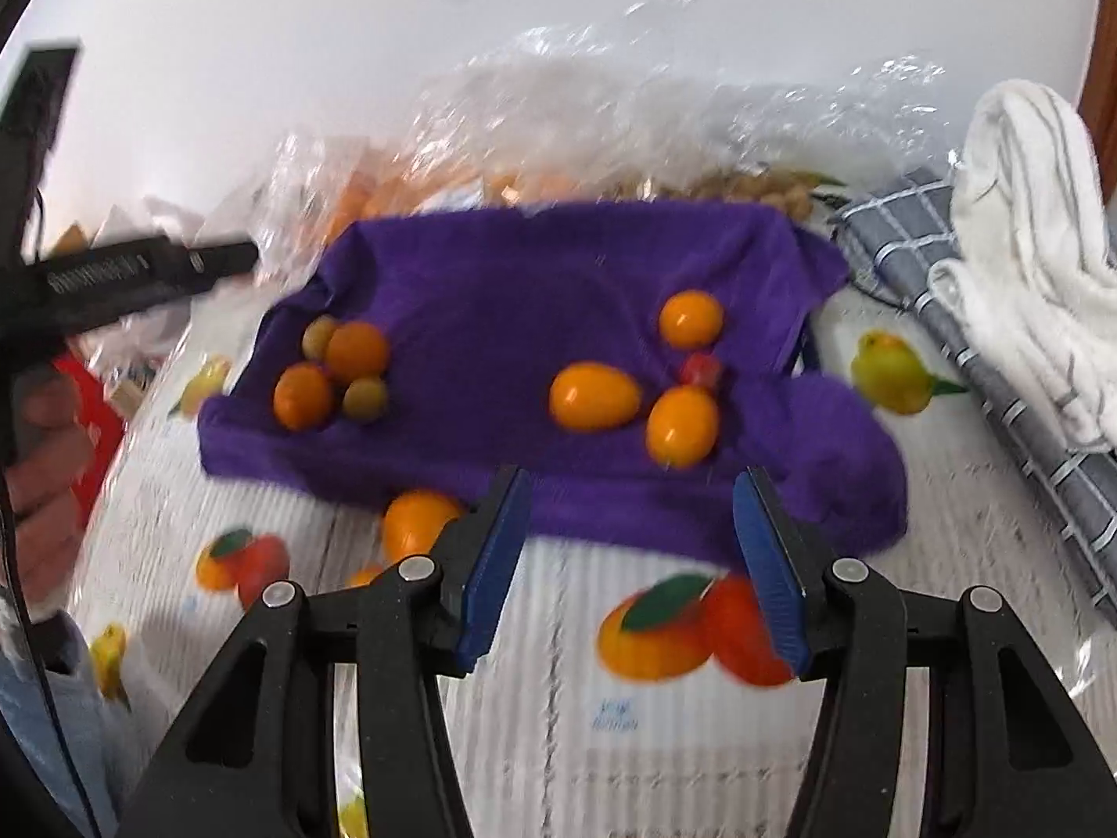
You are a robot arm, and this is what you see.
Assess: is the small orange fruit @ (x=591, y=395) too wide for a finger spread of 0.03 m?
yes
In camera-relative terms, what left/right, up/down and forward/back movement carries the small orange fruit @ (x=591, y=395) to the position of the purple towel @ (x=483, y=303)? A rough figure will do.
left: 0.08 m, up: 0.05 m, forward: 0.08 m
